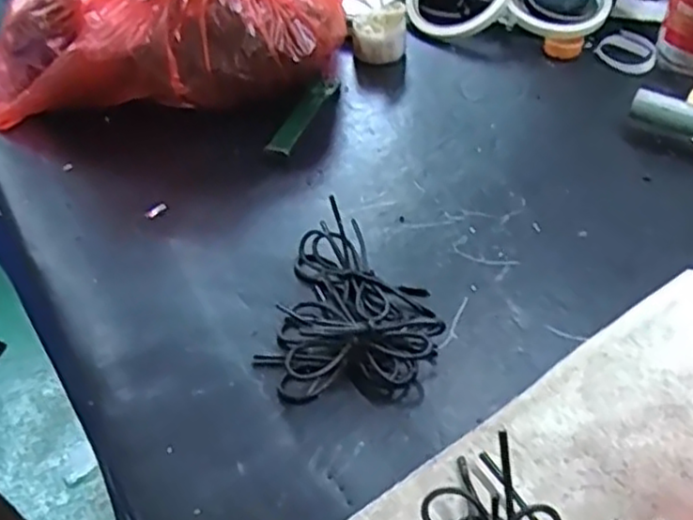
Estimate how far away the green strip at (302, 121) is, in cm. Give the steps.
Edges: (336, 78), (279, 153)
Physical size ≈ 6.9 cm
Size in pixels = √((336 − 279)² + (153 − 78)²) = 94 px
Focal length ≈ 710 px
Depth = focal length × physical size ÷ size in pixels = 710 × 6.9 ÷ 94 = 52.1 cm
